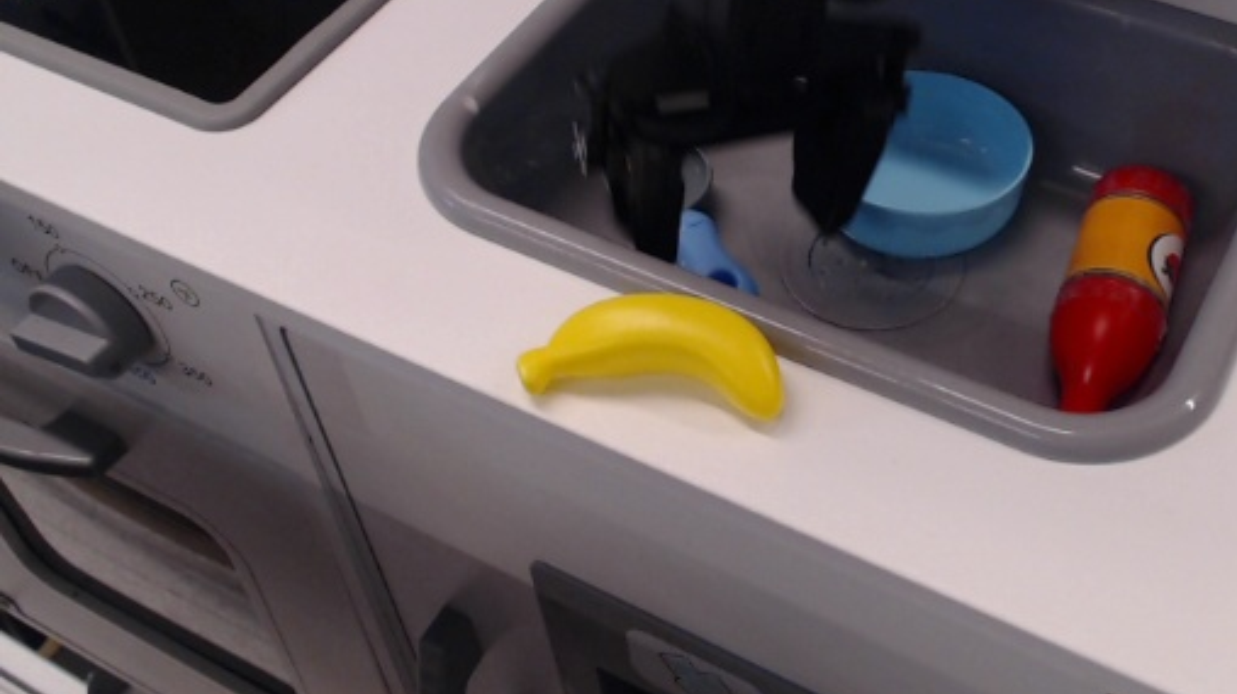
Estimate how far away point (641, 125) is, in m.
0.408
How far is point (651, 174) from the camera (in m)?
0.409
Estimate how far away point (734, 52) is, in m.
0.399
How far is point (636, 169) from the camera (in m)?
0.408
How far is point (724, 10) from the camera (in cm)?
39.6
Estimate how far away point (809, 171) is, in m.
0.465
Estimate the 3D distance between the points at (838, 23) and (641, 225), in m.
0.083
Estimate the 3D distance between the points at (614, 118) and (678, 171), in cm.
2.3
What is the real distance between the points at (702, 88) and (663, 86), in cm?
1.1
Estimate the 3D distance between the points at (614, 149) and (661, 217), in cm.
2.5
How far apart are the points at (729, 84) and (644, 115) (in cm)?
2.5
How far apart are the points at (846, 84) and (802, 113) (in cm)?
1.7
